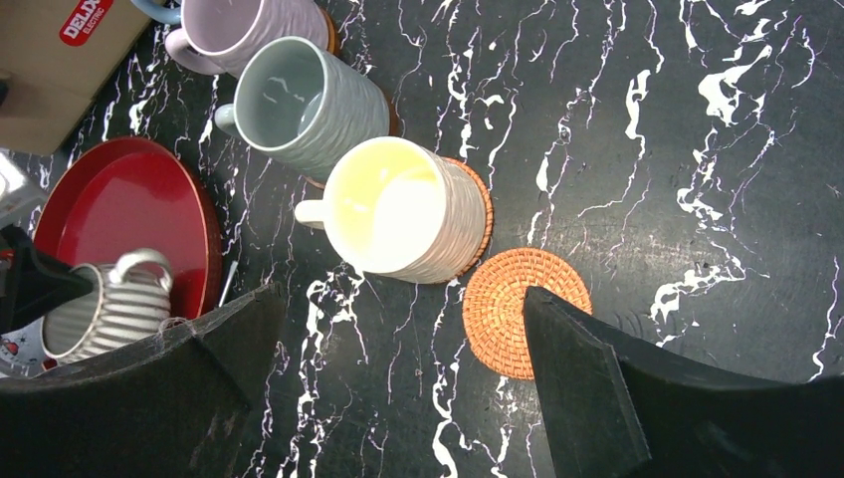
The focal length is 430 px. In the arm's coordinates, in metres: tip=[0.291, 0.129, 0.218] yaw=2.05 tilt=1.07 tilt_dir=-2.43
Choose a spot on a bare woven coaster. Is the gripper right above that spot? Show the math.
Bare woven coaster: at (526, 266)
Spot straight below the gripper: (511, 302)
Error right in the image ≈ 0.012 m
Error up in the image ≈ 0.027 m
Image right, in the arm's axes = (cos(yaw), sin(yaw)) = (cos(2.05), sin(2.05)) = (-0.461, 0.887)
Image up, in the arm's axes = (-sin(yaw), cos(yaw)) = (-0.887, -0.461)
Move = error right × image right + error up × image up = 0.012 × (-0.461, 0.887) + 0.027 × (-0.887, -0.461) = (-0.029, -0.002) m
Goal = tip + move = (0.291, 0.129) + (-0.029, -0.002) = (0.262, 0.127) m
Distance to move = √((-0.029)² + (-0.002)²) = 0.029 m
Lined up (within 0.02 m)? 0.029 ≥ 0.02, so no
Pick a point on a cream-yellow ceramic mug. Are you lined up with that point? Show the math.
Cream-yellow ceramic mug: at (399, 211)
Spot straight below the gripper: (511, 302)
Error right in the image ≈ -0.085 m
Error up in the image ≈ 0.075 m
Image right, in the arm's axes = (cos(yaw), sin(yaw)) = (cos(2.05), sin(2.05)) = (-0.461, 0.887)
Image up, in the arm's axes = (-sin(yaw), cos(yaw)) = (-0.887, -0.461)
Move = error right × image right + error up × image up = -0.085 × (-0.461, 0.887) + 0.075 × (-0.887, -0.461) = (-0.027, -0.110) m
Goal = tip + move = (0.291, 0.129) + (-0.027, -0.110) = (0.264, 0.019) m
Distance to move = √((-0.027)² + (-0.110)²) = 0.113 m
Lined up (within 0.02 m)? 0.113 ≥ 0.02, so no
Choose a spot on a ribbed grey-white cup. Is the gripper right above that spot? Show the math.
Ribbed grey-white cup: at (297, 87)
Spot straight below the gripper: (511, 302)
Error right in the image ≈ -0.164 m
Error up in the image ≈ 0.183 m
Image right, in the arm's axes = (cos(yaw), sin(yaw)) = (cos(2.05), sin(2.05)) = (-0.461, 0.887)
Image up, in the arm's axes = (-sin(yaw), cos(yaw)) = (-0.887, -0.461)
Move = error right × image right + error up × image up = -0.164 × (-0.461, 0.887) + 0.183 × (-0.887, -0.461) = (-0.087, -0.230) m
Goal = tip + move = (0.291, 0.129) + (-0.087, -0.230) = (0.204, -0.101) m
Distance to move = √((-0.087)² + (-0.230)²) = 0.246 m
Lined up (within 0.02 m)? 0.246 ≥ 0.02, so no
